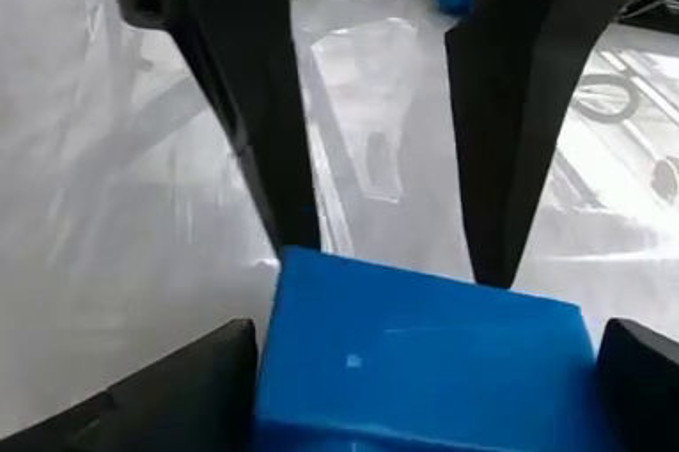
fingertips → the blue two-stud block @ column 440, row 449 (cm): 3
